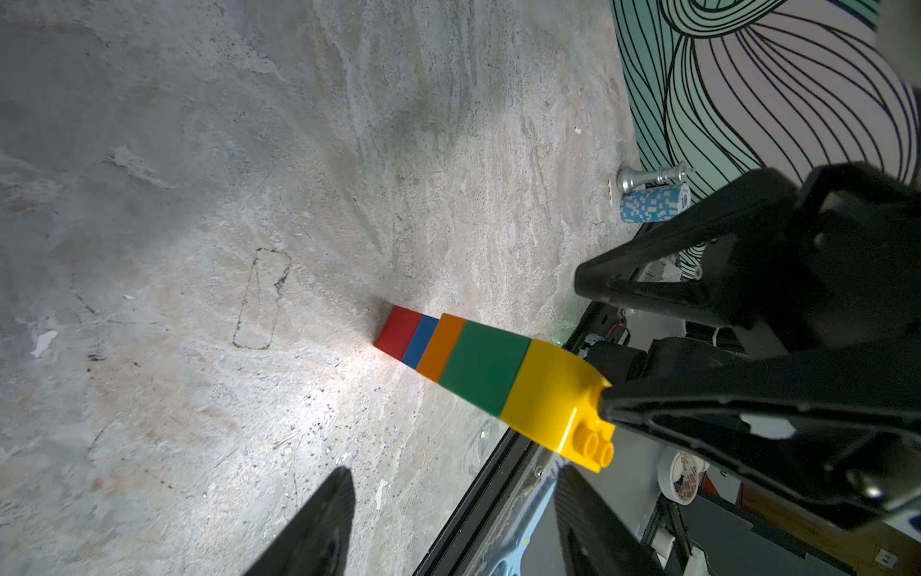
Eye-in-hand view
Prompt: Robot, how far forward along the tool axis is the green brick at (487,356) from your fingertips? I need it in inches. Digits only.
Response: 2.0

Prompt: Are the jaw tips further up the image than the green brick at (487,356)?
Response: no

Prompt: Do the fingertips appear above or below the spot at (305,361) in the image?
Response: below

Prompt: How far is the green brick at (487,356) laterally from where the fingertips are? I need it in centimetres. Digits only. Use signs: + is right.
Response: 1.4

